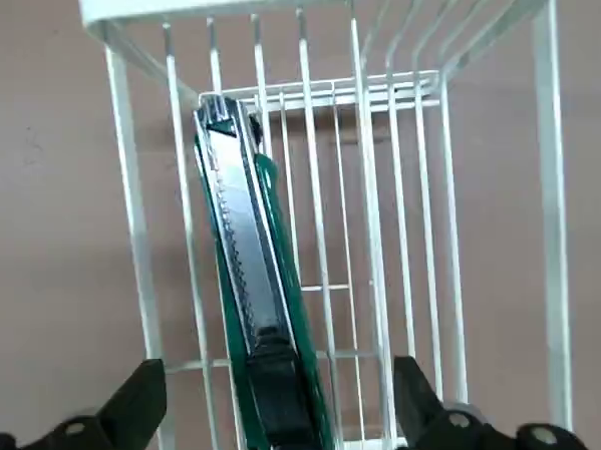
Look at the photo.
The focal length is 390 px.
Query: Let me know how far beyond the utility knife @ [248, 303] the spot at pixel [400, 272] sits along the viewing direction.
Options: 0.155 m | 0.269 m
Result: 0.155 m
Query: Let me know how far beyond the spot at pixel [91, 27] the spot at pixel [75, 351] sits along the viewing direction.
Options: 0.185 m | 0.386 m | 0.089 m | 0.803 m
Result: 0.185 m
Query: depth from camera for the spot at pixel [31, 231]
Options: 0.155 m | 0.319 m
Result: 0.319 m
